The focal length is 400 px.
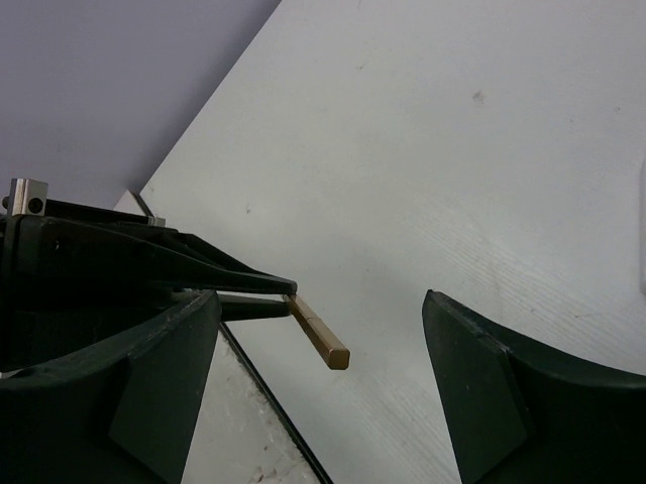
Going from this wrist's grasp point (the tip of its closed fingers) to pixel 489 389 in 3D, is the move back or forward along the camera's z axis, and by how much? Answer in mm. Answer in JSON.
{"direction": "back", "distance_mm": 62}

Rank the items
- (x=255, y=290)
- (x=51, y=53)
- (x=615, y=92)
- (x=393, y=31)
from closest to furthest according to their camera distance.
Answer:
(x=255, y=290) → (x=615, y=92) → (x=393, y=31) → (x=51, y=53)

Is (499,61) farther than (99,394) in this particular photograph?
Yes

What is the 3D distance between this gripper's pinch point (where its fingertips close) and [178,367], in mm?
60

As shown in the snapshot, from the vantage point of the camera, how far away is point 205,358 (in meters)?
0.13

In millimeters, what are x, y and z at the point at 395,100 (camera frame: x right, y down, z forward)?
(102, -189, 535)

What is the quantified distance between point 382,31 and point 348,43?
0.06 meters

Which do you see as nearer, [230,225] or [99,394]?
[99,394]

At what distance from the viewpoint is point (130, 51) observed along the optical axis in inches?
26.68

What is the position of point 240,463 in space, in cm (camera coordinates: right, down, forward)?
(-9.6, 27.2, 48.0)

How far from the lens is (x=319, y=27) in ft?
2.19

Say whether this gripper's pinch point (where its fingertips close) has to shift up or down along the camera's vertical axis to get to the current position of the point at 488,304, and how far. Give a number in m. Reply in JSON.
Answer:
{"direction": "down", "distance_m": 0.042}

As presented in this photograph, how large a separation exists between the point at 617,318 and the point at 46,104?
0.82 meters

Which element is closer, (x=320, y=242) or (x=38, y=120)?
(x=320, y=242)

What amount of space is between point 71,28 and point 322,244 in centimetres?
52.1

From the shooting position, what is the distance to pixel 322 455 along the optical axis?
43.3 cm

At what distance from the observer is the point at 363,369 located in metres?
0.44

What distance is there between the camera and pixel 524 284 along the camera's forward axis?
383 mm

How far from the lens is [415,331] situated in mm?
423

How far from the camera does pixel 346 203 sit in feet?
1.72

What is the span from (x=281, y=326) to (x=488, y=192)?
297 mm

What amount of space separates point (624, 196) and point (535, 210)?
7.4cm

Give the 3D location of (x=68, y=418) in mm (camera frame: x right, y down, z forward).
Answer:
(-39, 28, 61)

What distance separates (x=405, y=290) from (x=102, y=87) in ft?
2.03

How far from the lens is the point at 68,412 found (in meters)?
0.06

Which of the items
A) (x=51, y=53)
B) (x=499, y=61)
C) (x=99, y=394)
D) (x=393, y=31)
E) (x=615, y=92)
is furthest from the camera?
(x=51, y=53)

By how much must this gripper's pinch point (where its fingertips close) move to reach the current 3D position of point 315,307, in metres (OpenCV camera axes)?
(-0.005, 0.062, 0.348)
